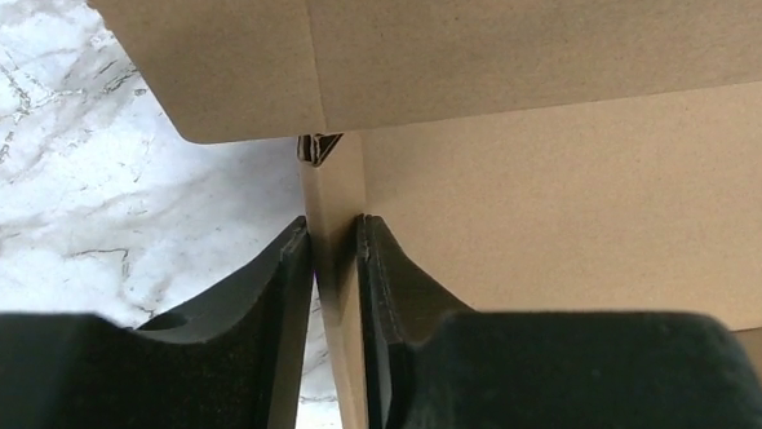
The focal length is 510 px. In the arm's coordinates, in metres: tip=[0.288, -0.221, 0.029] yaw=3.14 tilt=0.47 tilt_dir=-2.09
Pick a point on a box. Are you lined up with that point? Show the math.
Box: pixel (526, 29)
Where the gripper would land: (335, 227)
Gap right in the image ≈ 0.031 m
Gap up in the image ≈ 0.064 m
Image right, in the arm's axes = (cos(yaw), sin(yaw)) = (cos(3.14), sin(3.14)) = (-1.000, 0.002)
Image up, in the arm's axes = (-sin(yaw), cos(yaw)) = (-0.002, -1.000)
Move = gap right × image right + gap up × image up = 0.031 × (-1.000, 0.002) + 0.064 × (-0.002, -1.000) = (-0.031, -0.064) m
Goal = tip + move = (0.288, -0.221) + (-0.031, -0.064) = (0.257, -0.285) m
Distance to move = √((-0.031)² + (-0.064)²) = 0.071 m
Lined up (within 0.02 m)? 0.071 ≥ 0.02, so no
